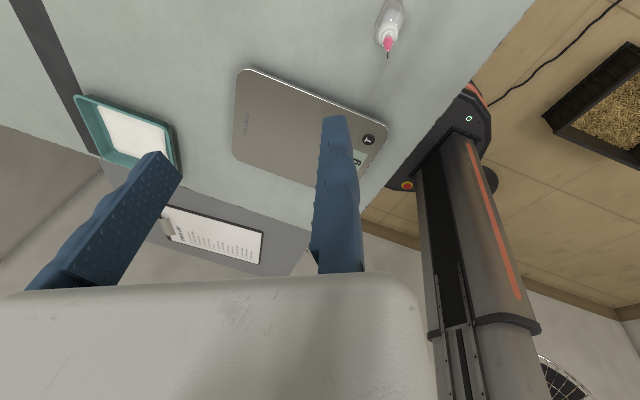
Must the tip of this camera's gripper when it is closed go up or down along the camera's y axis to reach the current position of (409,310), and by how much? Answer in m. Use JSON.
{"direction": "down", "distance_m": 0.055}

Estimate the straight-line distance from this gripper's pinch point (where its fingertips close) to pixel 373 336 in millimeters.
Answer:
105

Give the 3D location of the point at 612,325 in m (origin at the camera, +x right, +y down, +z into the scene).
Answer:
(2.225, 0.955, 1.926)

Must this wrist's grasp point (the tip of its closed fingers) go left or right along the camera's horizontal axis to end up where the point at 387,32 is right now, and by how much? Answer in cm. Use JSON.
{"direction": "right", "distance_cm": 5.5}

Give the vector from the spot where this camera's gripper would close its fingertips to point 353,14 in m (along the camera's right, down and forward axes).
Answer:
(0.032, -0.165, 0.139)

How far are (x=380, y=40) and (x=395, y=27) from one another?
0.01m

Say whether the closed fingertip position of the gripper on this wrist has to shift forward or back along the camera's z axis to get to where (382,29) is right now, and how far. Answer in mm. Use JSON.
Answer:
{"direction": "forward", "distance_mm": 88}

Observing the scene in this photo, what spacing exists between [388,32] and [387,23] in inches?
0.46

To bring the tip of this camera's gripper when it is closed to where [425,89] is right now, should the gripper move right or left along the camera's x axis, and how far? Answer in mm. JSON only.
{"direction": "right", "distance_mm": 128}

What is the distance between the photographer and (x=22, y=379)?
5.8 cm

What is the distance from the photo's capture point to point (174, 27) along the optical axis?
314mm

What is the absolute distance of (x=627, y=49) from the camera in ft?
2.63

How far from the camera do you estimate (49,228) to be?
113.2 centimetres

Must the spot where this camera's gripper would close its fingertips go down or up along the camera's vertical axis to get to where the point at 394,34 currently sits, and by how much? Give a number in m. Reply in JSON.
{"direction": "up", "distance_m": 0.110}

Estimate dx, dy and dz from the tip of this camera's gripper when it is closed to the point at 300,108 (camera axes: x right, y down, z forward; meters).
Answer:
(-0.030, -0.092, 0.214)

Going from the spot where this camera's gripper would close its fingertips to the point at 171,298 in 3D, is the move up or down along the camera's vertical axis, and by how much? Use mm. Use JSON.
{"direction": "down", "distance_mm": 58}

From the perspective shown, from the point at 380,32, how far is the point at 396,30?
0.044ft

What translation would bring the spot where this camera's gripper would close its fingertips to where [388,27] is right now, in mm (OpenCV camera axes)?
(56, -115, 86)

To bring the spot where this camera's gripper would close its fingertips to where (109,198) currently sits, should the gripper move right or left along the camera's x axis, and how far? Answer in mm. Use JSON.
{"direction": "left", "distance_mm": 105}

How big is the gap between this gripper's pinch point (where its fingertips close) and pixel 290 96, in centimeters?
23.2
